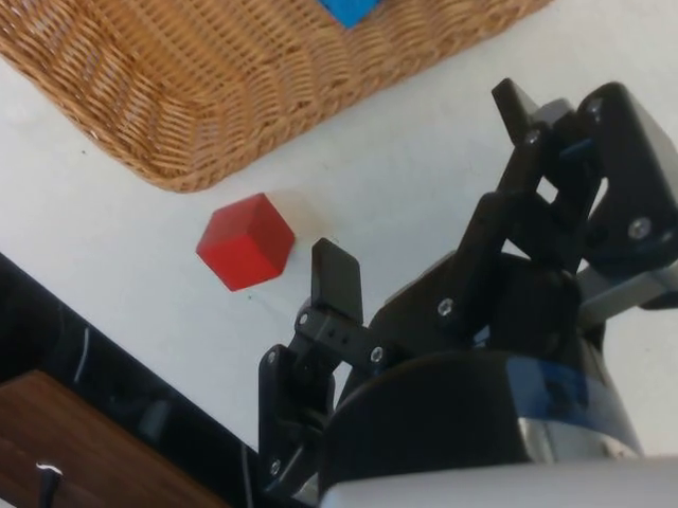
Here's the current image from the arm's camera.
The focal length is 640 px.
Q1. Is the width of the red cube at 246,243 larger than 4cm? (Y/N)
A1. Y

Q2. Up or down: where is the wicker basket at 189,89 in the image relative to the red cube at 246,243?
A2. up

